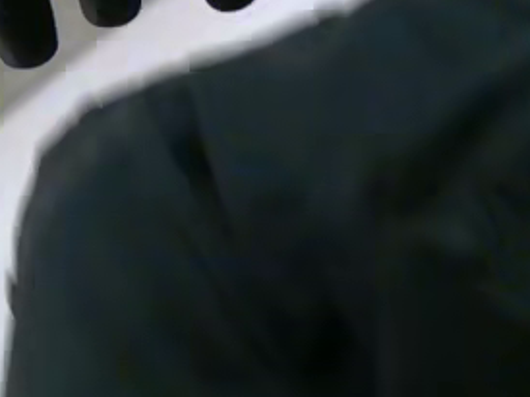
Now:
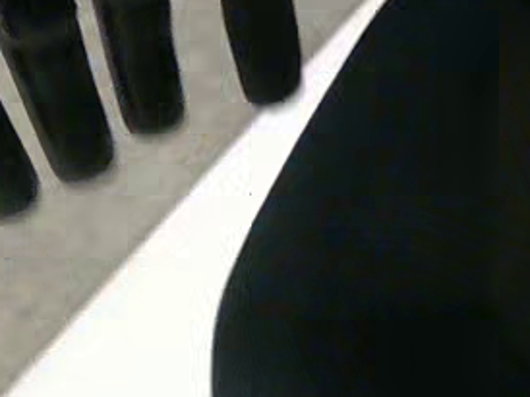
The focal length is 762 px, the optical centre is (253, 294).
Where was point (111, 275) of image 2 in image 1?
[18, 108]
